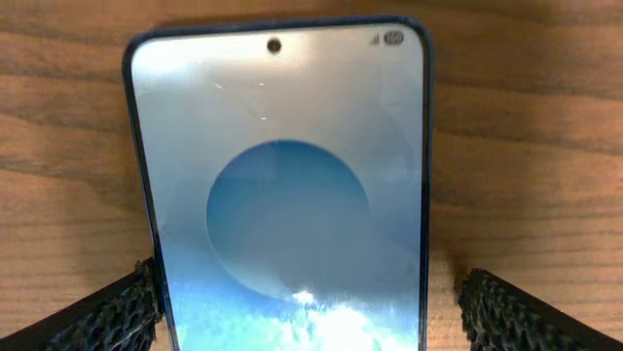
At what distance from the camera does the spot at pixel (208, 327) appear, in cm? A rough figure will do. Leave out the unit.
9
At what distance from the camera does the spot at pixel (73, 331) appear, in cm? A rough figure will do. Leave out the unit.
6
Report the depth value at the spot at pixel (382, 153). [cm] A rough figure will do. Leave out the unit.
8
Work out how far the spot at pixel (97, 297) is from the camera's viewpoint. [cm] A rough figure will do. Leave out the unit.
7
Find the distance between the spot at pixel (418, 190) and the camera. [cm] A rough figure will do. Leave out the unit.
9
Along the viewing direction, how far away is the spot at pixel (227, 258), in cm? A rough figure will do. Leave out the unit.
9
